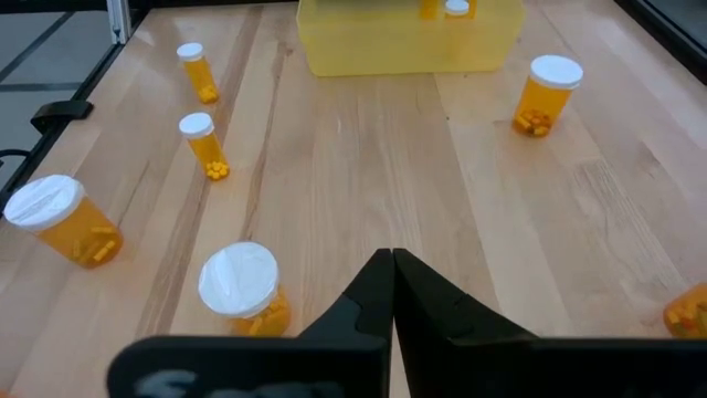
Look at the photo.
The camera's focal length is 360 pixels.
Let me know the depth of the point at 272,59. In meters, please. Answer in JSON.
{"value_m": 0.465}

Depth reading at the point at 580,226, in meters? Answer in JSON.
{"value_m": 0.292}

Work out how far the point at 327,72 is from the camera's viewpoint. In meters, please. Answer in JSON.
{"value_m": 0.430}

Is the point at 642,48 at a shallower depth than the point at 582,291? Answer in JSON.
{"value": false}

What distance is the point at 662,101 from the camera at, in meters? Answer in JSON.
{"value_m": 0.388}

